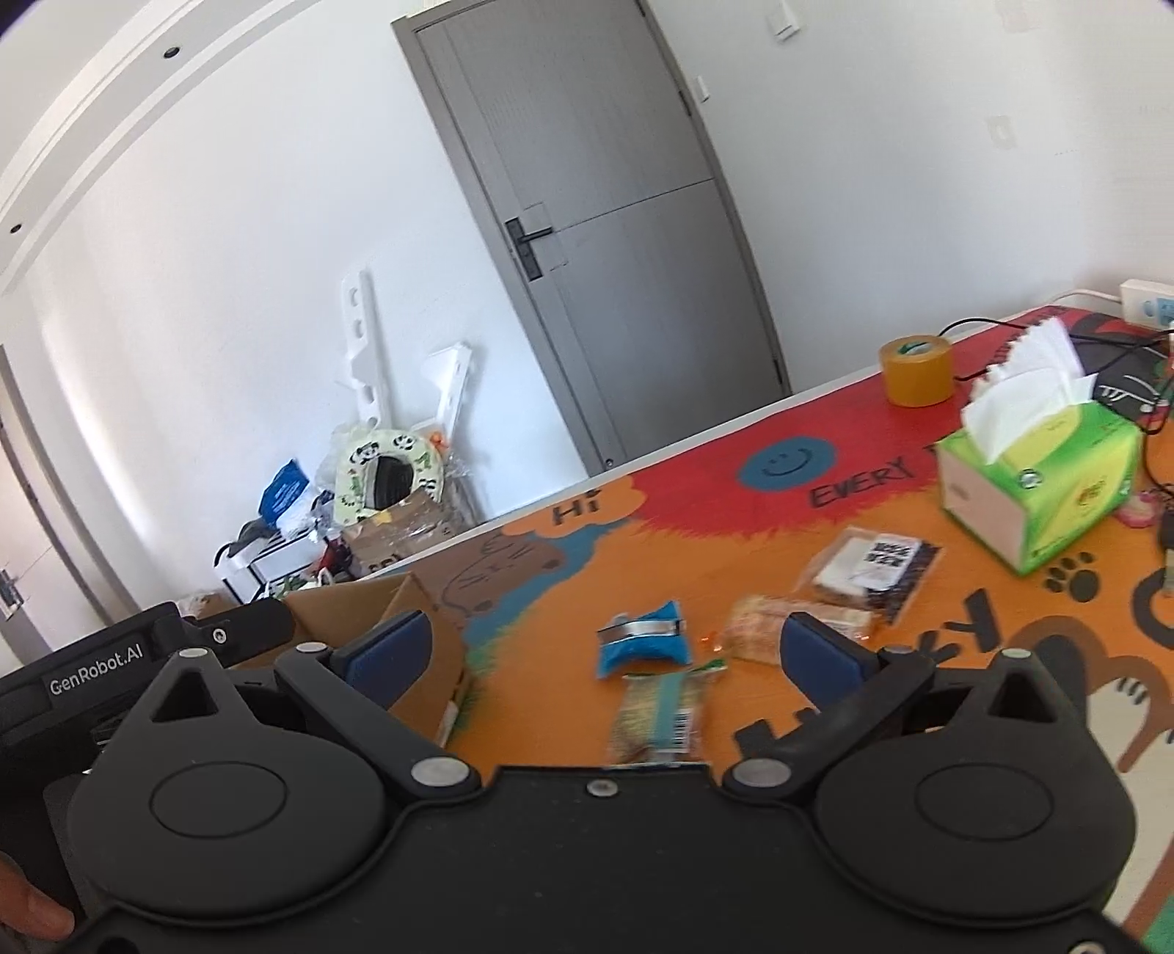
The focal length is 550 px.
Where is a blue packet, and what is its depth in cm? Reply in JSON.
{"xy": [650, 637], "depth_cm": 33.3}
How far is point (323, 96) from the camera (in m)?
1.42
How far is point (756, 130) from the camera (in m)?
1.29
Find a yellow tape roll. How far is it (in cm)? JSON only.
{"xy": [919, 365], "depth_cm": 46.3}
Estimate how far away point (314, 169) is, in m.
1.53
